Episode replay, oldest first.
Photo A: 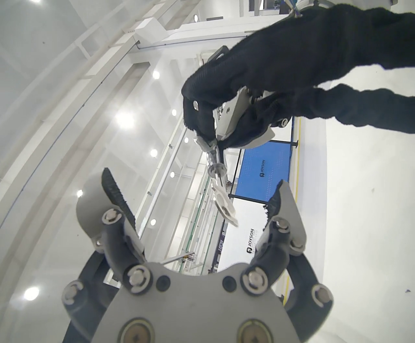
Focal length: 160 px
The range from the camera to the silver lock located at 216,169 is 14 cm.
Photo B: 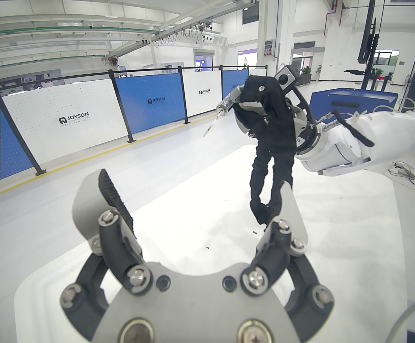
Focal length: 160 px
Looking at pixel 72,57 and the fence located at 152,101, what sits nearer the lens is the fence located at 152,101.
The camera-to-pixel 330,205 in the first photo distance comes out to 41 cm.
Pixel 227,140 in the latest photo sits 262 cm from the camera.
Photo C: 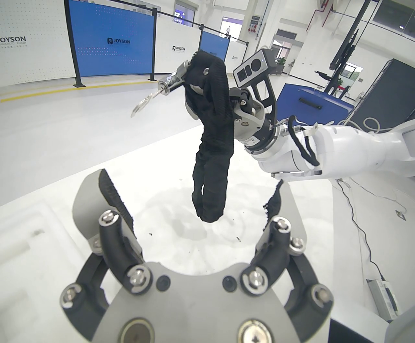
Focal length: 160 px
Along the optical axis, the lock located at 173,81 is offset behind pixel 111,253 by 11 cm.
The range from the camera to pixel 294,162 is 29 cm.
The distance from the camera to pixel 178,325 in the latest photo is 5 cm.
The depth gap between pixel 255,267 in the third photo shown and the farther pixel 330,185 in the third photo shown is 51 cm.
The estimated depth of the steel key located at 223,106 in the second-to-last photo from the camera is 22 cm.
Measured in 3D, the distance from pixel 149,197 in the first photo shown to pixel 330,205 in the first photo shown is 477 cm.
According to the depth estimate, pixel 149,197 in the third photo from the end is 475 cm from the camera.
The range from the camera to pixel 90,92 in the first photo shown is 364 cm.
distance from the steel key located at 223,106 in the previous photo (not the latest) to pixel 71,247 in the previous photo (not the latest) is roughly 145 cm
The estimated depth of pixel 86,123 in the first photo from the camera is 374 cm.
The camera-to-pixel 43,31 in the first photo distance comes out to 270 cm.
